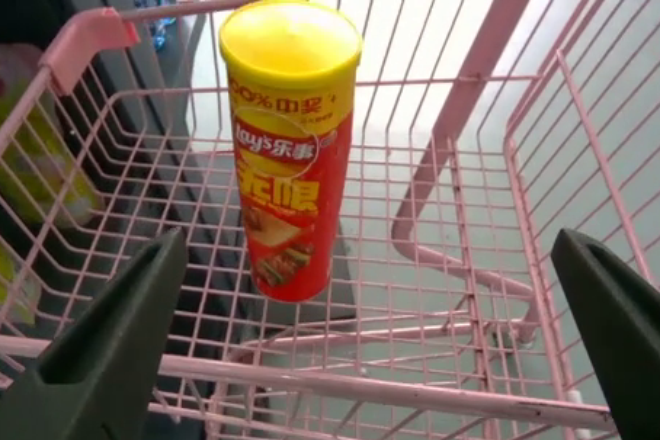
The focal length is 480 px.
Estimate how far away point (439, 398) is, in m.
0.182
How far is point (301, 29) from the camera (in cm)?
22.1
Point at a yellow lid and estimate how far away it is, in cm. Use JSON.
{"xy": [290, 38], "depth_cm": 21.7}
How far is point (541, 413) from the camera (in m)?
0.176
